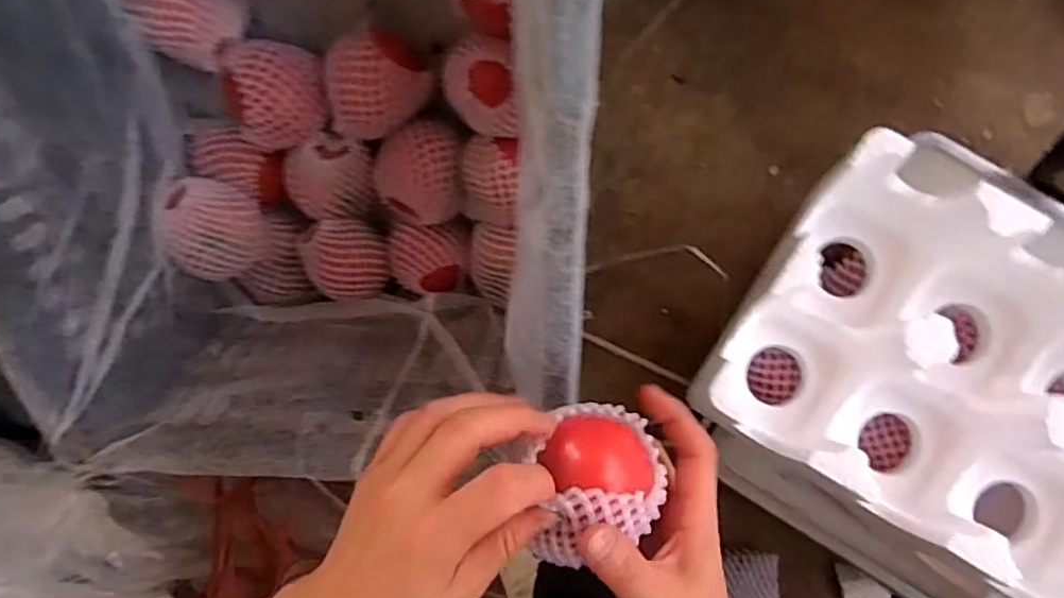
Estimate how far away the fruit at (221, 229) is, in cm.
51.2
